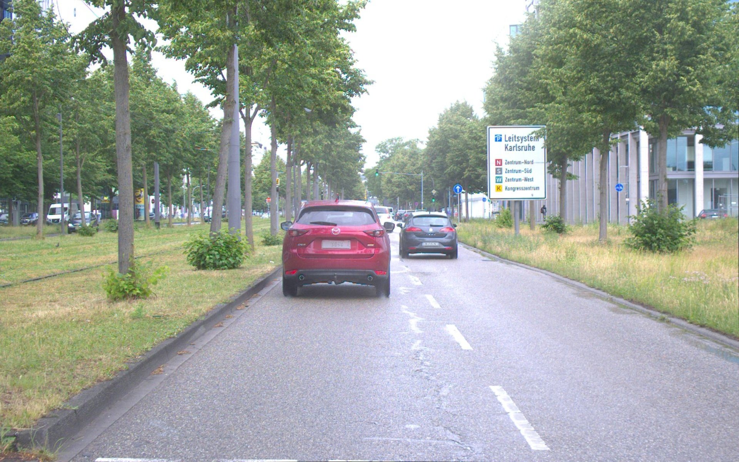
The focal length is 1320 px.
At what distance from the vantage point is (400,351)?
14322 mm

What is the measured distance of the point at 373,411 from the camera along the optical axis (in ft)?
32.8

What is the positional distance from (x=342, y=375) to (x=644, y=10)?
2799 centimetres

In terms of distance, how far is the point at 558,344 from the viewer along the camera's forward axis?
14.8 metres

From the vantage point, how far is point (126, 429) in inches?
348

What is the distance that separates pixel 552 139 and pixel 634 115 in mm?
13952

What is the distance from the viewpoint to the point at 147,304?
17.1 metres

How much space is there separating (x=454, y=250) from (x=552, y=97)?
18.7m

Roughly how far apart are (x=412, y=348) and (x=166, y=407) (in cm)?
476

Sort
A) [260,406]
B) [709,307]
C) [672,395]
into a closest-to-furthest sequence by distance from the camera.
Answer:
[260,406] < [672,395] < [709,307]

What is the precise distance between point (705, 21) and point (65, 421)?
30550 mm

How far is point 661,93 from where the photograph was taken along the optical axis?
39340mm

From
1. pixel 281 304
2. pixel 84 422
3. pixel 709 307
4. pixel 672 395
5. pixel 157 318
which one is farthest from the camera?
pixel 281 304

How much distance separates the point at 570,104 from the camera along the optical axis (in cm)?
4699

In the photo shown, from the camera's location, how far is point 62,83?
192ft

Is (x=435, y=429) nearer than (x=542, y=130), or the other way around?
(x=435, y=429)

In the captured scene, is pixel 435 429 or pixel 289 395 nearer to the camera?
pixel 435 429

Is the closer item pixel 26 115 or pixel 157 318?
pixel 157 318

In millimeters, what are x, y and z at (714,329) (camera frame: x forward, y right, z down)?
(16557, 4367, 1289)

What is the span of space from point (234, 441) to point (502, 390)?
3279mm

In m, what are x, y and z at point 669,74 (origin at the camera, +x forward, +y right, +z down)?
(36.07, 8.27, -4.12)

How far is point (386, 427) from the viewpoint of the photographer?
9.17 metres

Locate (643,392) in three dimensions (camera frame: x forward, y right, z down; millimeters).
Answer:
(11099, 2325, 1387)
